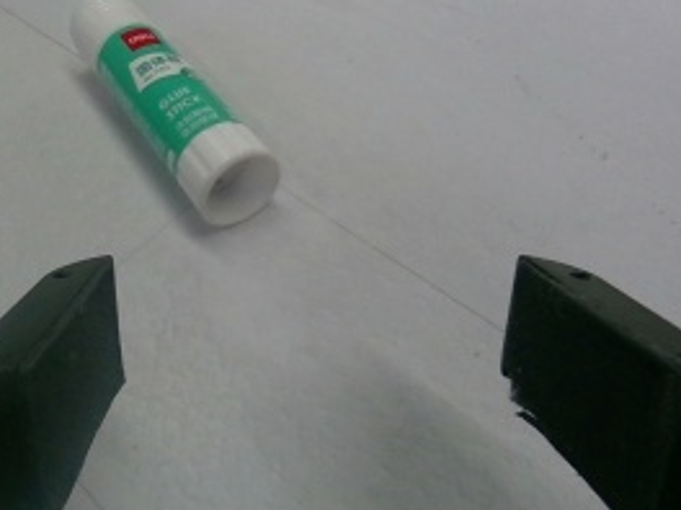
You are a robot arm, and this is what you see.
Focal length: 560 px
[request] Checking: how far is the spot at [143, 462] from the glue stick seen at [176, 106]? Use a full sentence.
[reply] Between the spot at [143, 462] and the glue stick seen at [176, 106], the distance is 3.7 in.
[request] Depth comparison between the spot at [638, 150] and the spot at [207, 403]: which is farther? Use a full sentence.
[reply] Of the spot at [638, 150] and the spot at [207, 403], the one with the larger depth is the spot at [638, 150].
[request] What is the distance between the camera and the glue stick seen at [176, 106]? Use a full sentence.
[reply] The glue stick seen at [176, 106] appears at a camera distance of 6.0 in.
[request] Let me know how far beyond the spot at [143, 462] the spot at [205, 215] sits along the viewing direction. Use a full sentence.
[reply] The extra depth of the spot at [205, 215] over the spot at [143, 462] is 1.1 in.
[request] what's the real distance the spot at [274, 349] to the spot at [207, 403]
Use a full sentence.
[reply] Between the spot at [274, 349] and the spot at [207, 403], the distance is 0.8 in.
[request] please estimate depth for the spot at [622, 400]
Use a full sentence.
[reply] The range from the camera to the spot at [622, 400] is 3.1 in.
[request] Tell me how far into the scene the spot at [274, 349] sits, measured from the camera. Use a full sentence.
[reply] The spot at [274, 349] sits 5.5 in from the camera.
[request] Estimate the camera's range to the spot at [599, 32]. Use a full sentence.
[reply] In camera coordinates, the spot at [599, 32] has a depth of 8.6 in.
